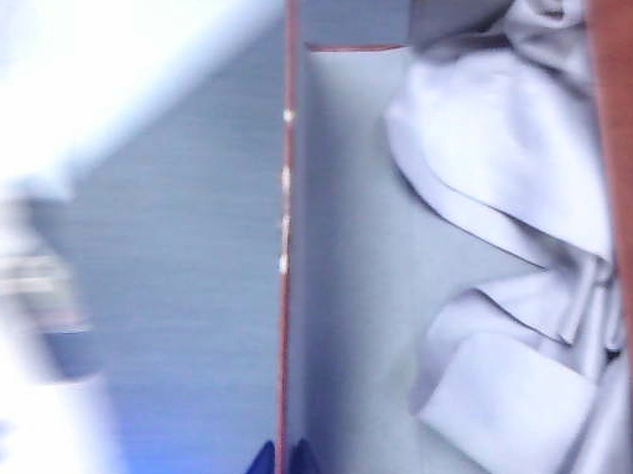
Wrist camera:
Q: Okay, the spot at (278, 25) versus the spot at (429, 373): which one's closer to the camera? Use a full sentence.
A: Of the spot at (278, 25) and the spot at (429, 373), the lower depth value goes to the spot at (429, 373).
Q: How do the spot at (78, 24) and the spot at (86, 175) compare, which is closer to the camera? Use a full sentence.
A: Looking at the spot at (78, 24) and the spot at (86, 175), the camera sits closer to the spot at (86, 175).
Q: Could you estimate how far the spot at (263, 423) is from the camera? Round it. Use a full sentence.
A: The spot at (263, 423) appears at a camera distance of 21 centimeters.
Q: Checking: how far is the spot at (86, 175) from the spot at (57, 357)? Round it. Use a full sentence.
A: The actual distance between the spot at (86, 175) and the spot at (57, 357) is close to 9 centimeters.
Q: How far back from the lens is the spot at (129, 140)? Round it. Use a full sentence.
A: Seen from the camera, the spot at (129, 140) lies at a depth of 29 centimeters.
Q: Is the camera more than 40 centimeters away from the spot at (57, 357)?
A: No.
